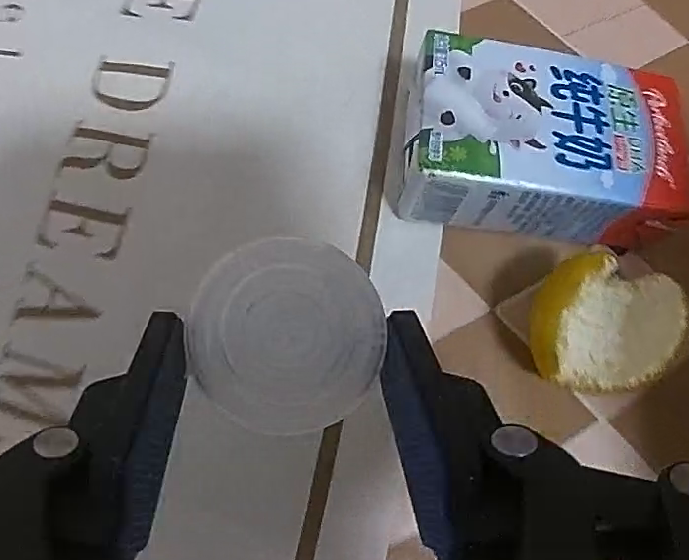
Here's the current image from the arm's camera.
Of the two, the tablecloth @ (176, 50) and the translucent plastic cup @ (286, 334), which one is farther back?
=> The tablecloth
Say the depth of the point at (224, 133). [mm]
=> 187 mm
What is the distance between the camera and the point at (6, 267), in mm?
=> 172 mm
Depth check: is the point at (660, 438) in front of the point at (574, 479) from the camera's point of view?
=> No
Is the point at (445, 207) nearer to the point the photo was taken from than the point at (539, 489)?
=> No
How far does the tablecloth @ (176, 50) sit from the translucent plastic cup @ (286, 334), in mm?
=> 119 mm
